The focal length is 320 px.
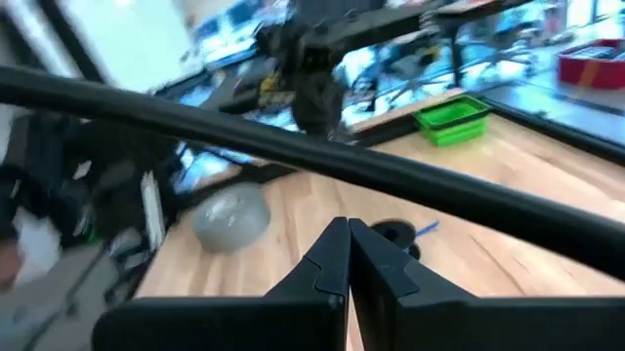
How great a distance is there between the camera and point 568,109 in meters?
2.109

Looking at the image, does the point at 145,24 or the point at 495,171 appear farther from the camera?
the point at 145,24

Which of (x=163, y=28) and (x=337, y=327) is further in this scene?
(x=163, y=28)

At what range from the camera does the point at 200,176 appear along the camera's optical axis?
2.613ft

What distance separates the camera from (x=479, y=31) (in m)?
2.823

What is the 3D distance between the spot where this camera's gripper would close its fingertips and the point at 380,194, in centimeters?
43.5

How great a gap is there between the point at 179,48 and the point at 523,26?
3.246m

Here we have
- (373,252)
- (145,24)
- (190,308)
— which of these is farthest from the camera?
(145,24)

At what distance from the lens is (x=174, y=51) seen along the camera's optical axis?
2803mm

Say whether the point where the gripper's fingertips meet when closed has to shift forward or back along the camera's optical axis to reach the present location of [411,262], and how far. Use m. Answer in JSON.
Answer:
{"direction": "back", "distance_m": 0.038}

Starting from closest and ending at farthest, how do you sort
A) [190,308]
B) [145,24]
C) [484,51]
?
[190,308]
[145,24]
[484,51]

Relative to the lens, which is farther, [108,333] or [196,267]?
[196,267]

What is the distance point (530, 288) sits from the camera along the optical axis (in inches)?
12.16

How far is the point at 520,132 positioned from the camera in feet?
1.856

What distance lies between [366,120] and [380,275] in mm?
801

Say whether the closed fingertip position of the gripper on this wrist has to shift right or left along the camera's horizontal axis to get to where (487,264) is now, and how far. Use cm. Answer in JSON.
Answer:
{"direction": "right", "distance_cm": 17.8}

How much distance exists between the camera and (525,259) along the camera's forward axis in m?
0.338

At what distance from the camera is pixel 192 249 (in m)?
0.569

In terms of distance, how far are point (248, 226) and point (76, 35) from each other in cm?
45.6

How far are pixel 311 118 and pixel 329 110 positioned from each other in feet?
0.099

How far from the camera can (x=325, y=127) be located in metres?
0.472

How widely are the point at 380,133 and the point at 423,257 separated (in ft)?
1.313

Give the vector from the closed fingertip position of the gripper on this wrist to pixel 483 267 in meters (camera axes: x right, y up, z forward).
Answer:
(0.173, -0.083, 0.237)

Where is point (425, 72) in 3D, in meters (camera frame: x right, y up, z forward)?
(0.984, 0.953, 2.886)

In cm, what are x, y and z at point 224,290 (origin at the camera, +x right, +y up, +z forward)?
(-13.4, -16.3, 44.7)

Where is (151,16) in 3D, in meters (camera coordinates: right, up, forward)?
(-1.397, 1.344, 2.613)

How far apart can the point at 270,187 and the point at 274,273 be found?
0.270 metres
